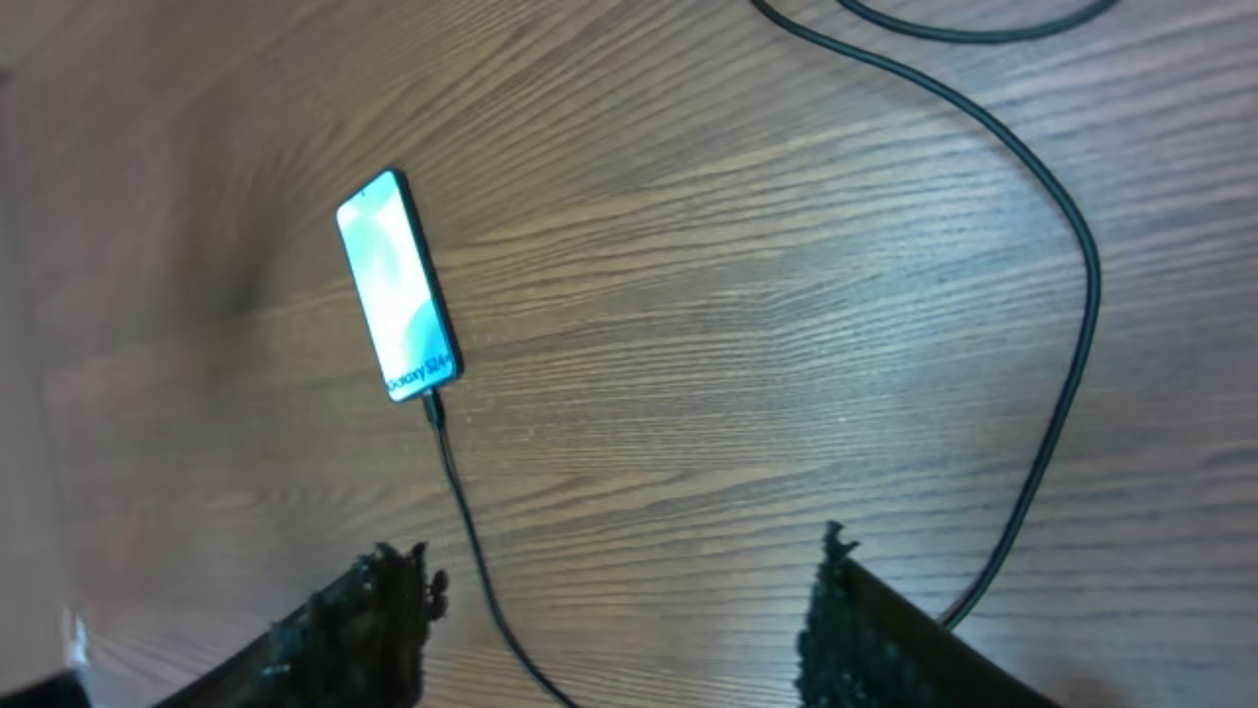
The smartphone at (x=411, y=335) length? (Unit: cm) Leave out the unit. 15.8
